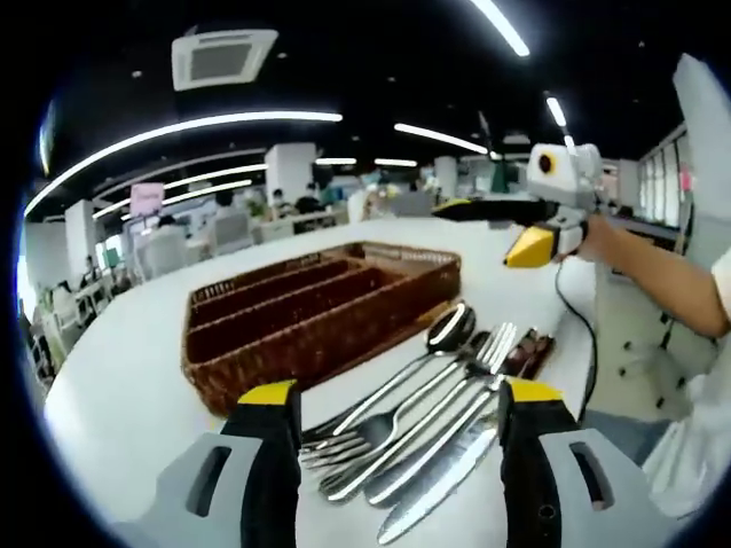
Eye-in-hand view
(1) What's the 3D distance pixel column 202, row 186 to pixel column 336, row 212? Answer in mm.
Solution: About 2884 mm
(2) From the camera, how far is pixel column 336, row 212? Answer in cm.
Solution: About 335.2 cm
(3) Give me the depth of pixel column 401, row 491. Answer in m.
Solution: About 0.089 m
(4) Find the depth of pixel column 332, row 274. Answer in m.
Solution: About 0.392 m
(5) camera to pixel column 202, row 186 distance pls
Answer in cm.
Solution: About 367.4 cm
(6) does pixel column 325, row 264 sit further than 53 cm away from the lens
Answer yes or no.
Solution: No
